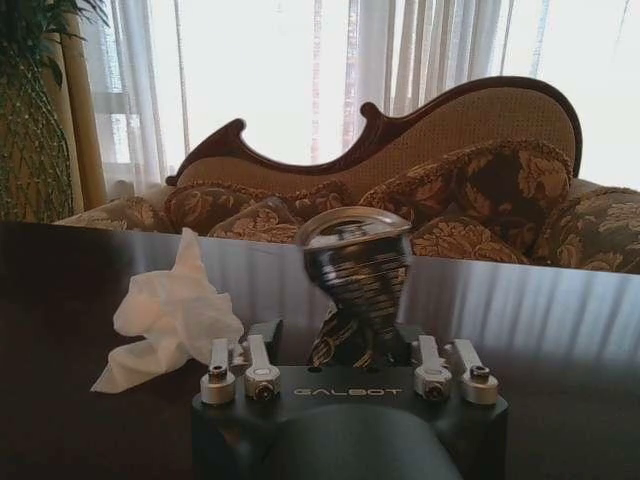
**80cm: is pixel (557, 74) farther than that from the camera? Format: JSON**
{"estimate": true}

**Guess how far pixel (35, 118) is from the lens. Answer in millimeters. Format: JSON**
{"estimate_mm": 1661}

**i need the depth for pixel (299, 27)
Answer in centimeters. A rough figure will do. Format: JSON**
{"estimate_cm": 201}

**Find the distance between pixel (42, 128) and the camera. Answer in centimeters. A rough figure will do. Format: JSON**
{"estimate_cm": 168}

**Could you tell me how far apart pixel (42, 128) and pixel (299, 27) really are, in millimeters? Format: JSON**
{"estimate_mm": 1304}

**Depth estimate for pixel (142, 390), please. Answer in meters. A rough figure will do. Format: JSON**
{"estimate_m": 0.21}

